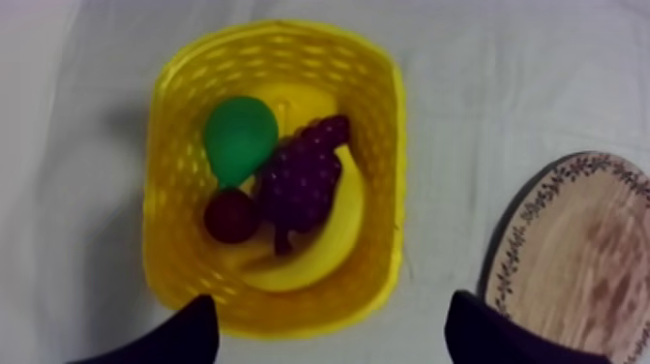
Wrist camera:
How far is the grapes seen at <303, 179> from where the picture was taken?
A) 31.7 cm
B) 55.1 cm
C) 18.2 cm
A)
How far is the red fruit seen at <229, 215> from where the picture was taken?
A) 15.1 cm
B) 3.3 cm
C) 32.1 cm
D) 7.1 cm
C)
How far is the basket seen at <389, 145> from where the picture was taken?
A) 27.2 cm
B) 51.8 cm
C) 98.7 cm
A)
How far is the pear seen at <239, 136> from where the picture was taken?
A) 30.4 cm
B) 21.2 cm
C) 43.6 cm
A)
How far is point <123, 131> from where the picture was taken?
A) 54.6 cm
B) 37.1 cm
B)
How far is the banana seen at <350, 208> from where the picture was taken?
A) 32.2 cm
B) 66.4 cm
A)
